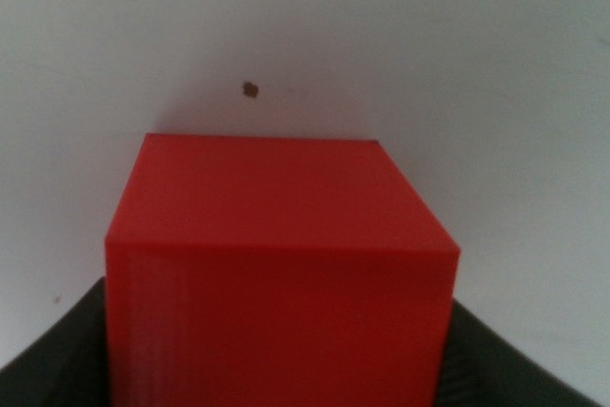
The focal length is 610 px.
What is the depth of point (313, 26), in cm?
12.2
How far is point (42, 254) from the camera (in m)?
0.135
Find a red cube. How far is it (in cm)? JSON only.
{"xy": [279, 273], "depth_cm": 8.1}
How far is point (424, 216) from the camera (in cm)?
9.6
